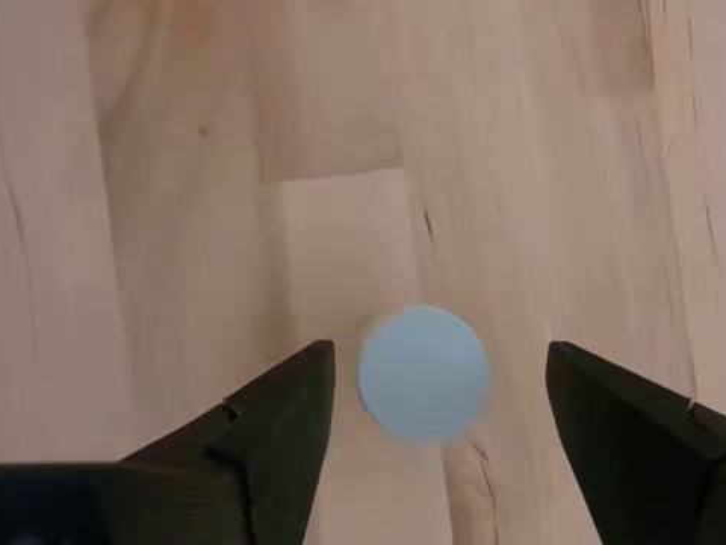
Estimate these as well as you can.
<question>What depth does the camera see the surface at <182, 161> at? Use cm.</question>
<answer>15.5 cm.</answer>
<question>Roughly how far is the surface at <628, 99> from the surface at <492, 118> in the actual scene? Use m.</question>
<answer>0.050 m.</answer>
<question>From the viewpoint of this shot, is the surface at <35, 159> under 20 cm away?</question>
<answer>Yes.</answer>
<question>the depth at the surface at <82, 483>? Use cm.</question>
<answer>3.6 cm.</answer>
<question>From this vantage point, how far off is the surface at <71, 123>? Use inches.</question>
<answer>6.1 in.</answer>
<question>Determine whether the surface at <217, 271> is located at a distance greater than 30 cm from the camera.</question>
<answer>No.</answer>
